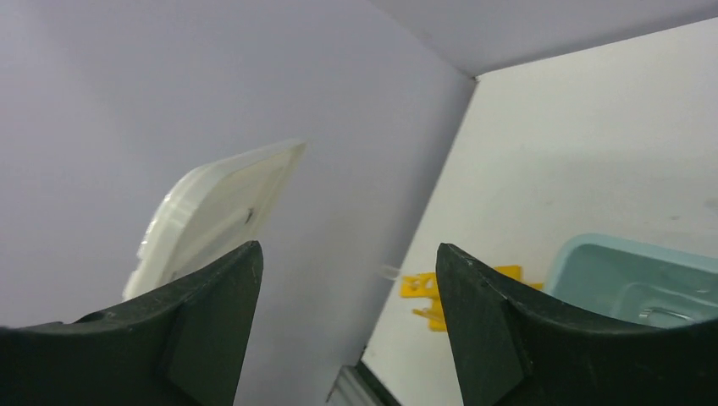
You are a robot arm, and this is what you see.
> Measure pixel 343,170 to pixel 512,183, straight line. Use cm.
33.6
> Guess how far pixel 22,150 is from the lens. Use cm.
55.6
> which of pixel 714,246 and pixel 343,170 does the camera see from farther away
pixel 343,170
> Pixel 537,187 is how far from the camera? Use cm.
60.0
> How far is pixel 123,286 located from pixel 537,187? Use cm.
72.4
